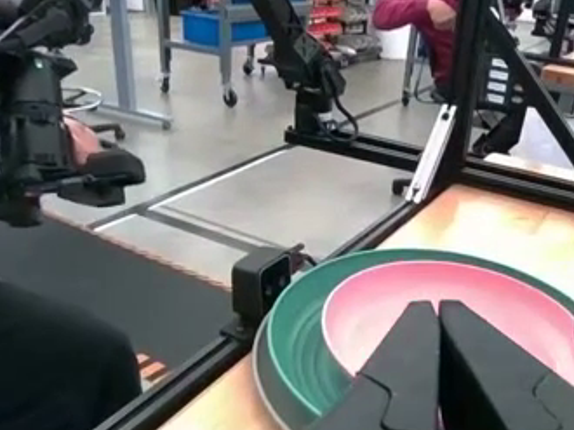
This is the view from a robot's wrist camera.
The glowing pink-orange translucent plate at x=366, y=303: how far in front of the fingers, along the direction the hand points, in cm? 30.4 cm.
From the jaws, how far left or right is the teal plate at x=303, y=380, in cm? From here, 5.7 cm left.
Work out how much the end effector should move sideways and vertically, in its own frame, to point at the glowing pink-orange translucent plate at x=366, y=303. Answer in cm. It's 1.7 cm left and 14.5 cm down.
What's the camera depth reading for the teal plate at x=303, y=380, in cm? Close to 37.2 cm.
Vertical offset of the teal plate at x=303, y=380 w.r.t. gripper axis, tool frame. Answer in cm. About 16.0 cm down.
